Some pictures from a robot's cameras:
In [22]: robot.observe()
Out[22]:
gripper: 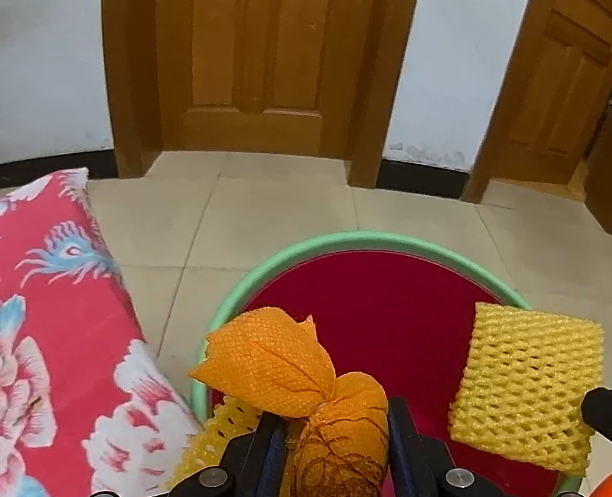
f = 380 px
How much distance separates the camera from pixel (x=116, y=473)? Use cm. 12.6
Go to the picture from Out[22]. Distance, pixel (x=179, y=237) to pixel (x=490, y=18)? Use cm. 120.0
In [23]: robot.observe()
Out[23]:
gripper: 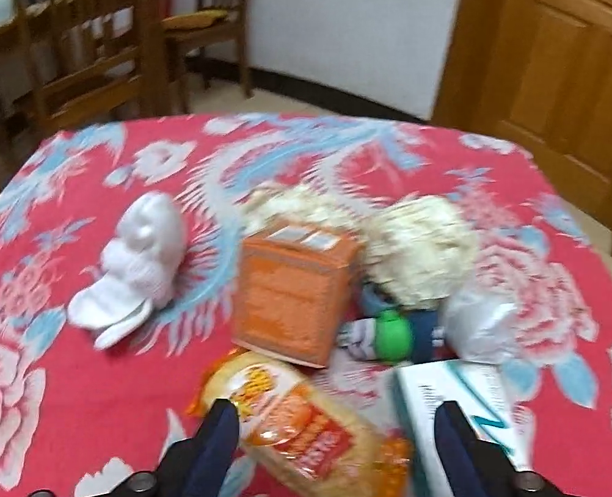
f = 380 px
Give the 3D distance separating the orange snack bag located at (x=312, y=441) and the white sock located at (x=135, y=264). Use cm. 12.1
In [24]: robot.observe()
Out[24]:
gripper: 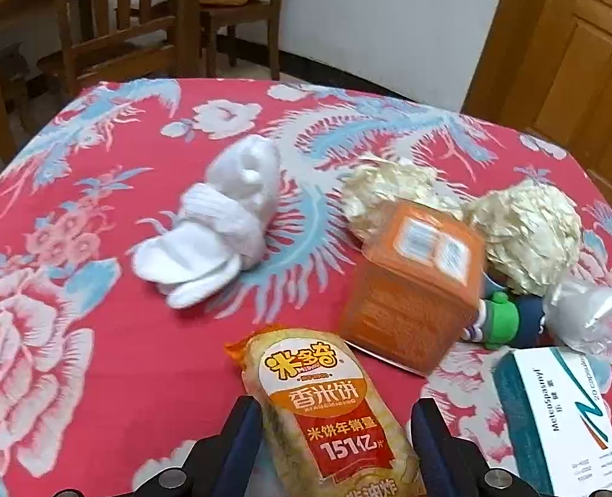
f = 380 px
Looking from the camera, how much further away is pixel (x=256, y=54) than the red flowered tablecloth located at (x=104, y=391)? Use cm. 175.8
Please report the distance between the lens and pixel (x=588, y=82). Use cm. 105.4
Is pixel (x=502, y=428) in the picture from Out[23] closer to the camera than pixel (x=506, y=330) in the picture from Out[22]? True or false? True.
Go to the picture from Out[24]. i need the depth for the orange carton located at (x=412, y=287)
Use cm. 12.6
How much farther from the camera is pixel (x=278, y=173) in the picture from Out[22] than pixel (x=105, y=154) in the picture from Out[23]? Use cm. 107.7
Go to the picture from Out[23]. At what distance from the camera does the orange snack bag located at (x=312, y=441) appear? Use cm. 13.3
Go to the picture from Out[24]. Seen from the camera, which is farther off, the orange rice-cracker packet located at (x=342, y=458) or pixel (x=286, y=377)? pixel (x=286, y=377)
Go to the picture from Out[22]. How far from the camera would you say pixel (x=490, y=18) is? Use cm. 94.3
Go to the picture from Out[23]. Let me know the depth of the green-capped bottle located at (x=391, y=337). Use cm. 17.2
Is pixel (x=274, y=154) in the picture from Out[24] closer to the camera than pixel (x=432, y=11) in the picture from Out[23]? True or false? True.
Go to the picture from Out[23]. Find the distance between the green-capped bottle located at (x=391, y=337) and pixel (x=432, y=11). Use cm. 141.1
